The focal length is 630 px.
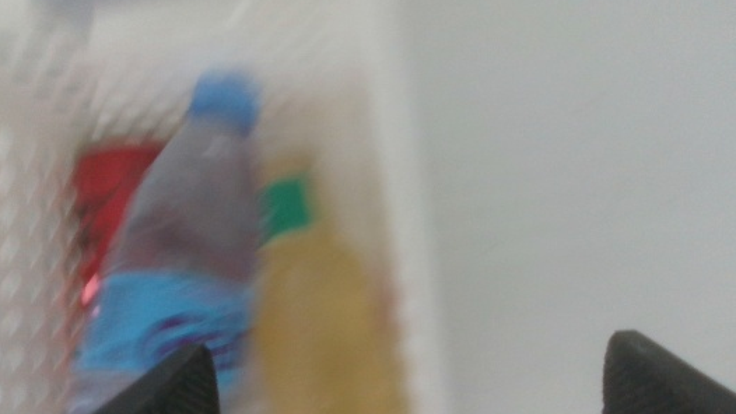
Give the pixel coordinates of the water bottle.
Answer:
[181,251]

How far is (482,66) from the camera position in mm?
382

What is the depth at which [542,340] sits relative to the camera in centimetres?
34.9

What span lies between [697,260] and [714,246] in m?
0.013

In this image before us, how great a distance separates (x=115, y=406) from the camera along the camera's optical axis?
93 millimetres

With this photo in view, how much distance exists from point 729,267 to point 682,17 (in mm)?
151

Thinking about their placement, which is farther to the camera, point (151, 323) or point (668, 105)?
point (668, 105)

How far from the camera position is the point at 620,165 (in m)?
0.364

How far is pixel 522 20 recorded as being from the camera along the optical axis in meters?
0.384

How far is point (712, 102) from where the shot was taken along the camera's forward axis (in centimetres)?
36.6

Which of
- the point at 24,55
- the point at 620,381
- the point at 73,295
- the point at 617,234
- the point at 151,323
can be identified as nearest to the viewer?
the point at 620,381

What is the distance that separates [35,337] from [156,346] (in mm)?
73

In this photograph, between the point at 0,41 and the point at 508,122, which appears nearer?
the point at 0,41

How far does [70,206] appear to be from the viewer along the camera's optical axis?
0.335 metres

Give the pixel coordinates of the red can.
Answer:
[108,200]

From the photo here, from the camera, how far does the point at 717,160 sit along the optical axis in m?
0.360

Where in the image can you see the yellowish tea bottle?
(326,348)

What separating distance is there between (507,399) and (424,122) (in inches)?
6.54

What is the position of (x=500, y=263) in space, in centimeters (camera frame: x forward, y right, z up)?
(35.9, 7.6, -3.2)

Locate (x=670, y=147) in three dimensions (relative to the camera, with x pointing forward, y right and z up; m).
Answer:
(0.364, 0.176, 0.035)
